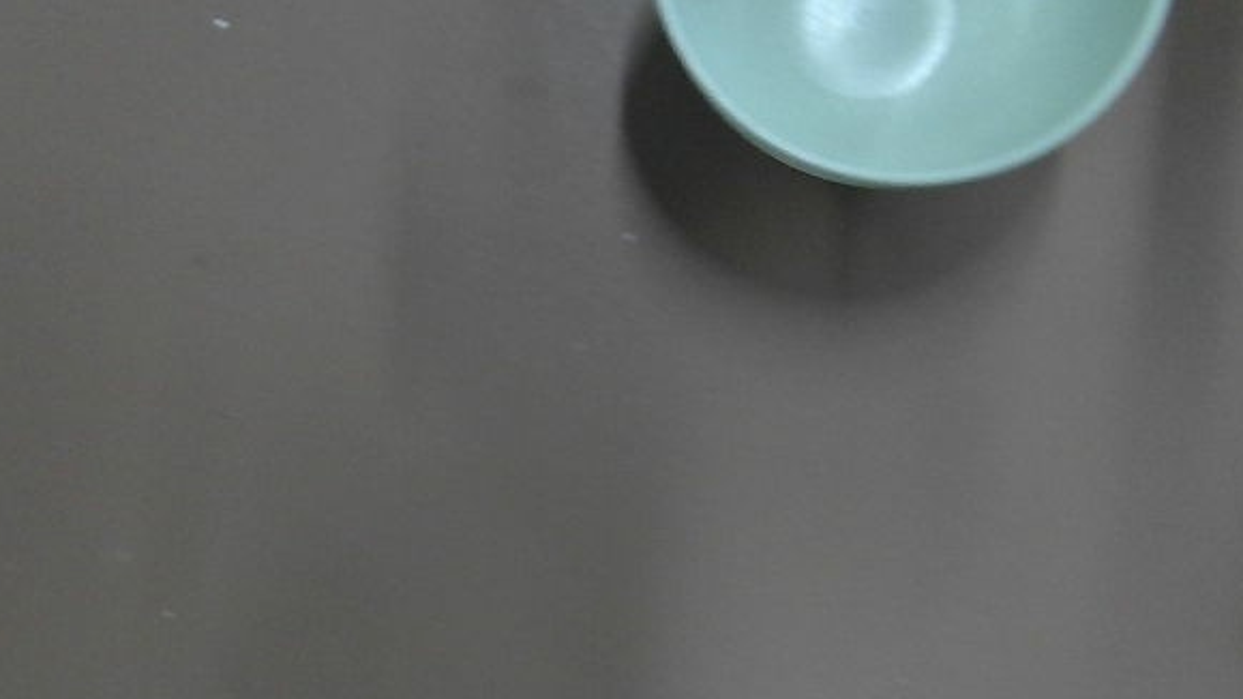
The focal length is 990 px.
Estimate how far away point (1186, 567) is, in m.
0.298
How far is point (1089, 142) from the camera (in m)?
0.305
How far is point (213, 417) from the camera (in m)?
0.303
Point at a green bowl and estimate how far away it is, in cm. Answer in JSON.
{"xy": [901, 20], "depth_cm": 30.4}
